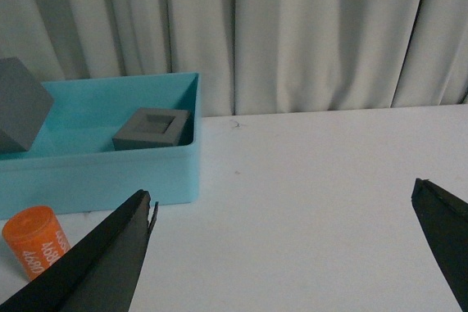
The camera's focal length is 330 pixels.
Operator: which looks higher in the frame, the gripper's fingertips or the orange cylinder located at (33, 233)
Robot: the gripper's fingertips
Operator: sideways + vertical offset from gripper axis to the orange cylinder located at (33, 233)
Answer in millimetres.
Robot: left: 210 millimetres / down: 182 millimetres
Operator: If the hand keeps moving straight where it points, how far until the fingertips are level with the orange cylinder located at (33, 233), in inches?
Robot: approx. 5.4 inches
